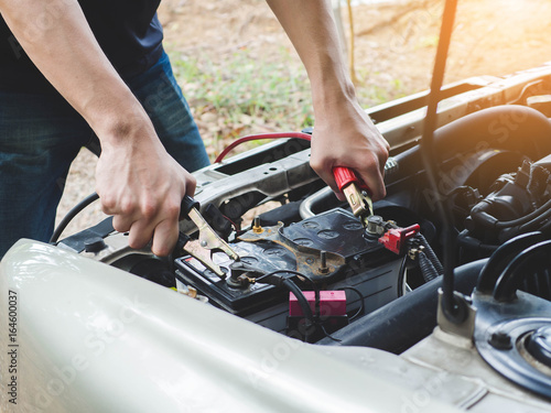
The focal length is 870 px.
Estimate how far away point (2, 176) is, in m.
1.349
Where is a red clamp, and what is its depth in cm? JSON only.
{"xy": [347, 177], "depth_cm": 110.5}
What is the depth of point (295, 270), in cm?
103.3
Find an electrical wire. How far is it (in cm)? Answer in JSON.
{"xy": [259, 138], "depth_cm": 139.4}
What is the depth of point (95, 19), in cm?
133.2
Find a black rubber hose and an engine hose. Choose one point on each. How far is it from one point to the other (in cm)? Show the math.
Black rubber hose: at (403, 316), depth ≈ 92.9 cm
Engine hose: at (430, 253), depth ≈ 106.5 cm
Offset in the image plane ≈ 7.9 cm
Depth offset = 106.5 − 92.9 = 13.6 cm
Distance = √(offset in the image plane² + depth offset²) = √(7.9² + 13.6²) = 15.7 cm
